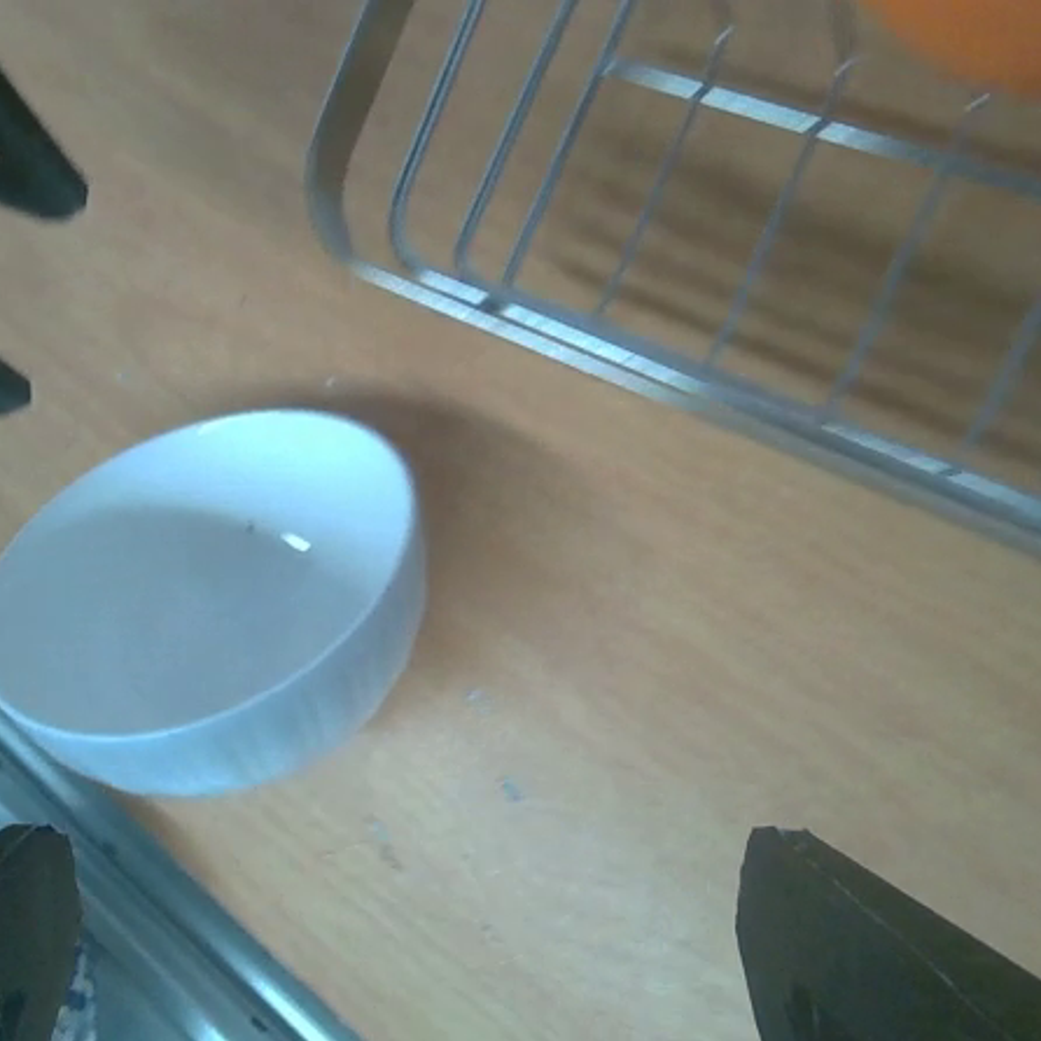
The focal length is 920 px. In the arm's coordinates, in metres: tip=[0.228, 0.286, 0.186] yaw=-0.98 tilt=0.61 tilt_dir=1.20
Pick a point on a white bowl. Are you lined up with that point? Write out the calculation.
White bowl: pixel (201, 617)
Going straight down, the gripper lands at: (640, 696)
Gap right in the picture ≈ -0.128 m
Gap up in the picture ≈ 0.021 m
Picture right, in the arm's axes = (cos(yaw), sin(yaw)) = (cos(-0.98), sin(-0.98)) = (0.557, -0.830)
Picture up, in the arm's axes = (-sin(yaw), cos(yaw)) = (0.830, 0.557)
Move = gap right · picture right + gap up · picture up = -0.128 · (0.557, -0.830) + 0.021 · (0.830, 0.557) = (-0.054, 0.118) m
New position = tip + move = (0.228, 0.286) + (-0.054, 0.118) = (0.174, 0.404) m
Distance to move = √((-0.054)² + 0.118²) = 0.130 m
Lined up (within 0.02 m)? 0.130 ≥ 0.02, so no
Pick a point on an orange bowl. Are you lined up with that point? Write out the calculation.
Orange bowl: pixel (1035, 47)
Going straight down, the gripper lands at: (640, 696)
Gap right in the picture ≈ 0.076 m
Gap up in the picture ≈ 0.119 m
Picture right, in the arm's axes = (cos(yaw), sin(yaw)) = (cos(-0.98), sin(-0.98)) = (0.557, -0.830)
Picture up, in the arm's axes = (-sin(yaw), cos(yaw)) = (0.830, 0.557)
Move = gap right · picture right + gap up · picture up = 0.076 · (0.557, -0.830) + 0.119 · (0.830, 0.557) = (0.141, 0.003) m
New position = tip + move = (0.228, 0.286) + (0.141, 0.003) = (0.369, 0.289) m
Distance to move = √(0.141² + 0.003²) = 0.141 m
Lined up (within 0.02 m)? 0.141 ≥ 0.02, so no
